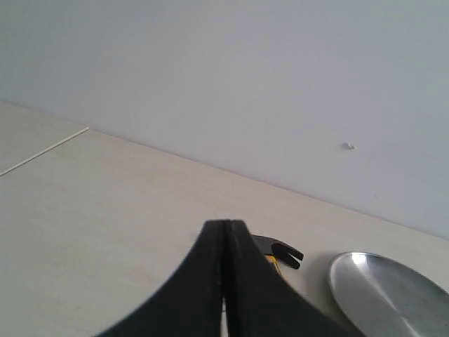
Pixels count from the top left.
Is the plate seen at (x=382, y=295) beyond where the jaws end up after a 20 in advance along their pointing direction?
No
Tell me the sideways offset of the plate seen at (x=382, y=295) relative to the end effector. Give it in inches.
right 8.3
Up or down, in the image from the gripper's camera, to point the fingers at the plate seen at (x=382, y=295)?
down
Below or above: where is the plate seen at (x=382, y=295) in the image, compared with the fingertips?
Below
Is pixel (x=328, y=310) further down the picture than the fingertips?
Yes
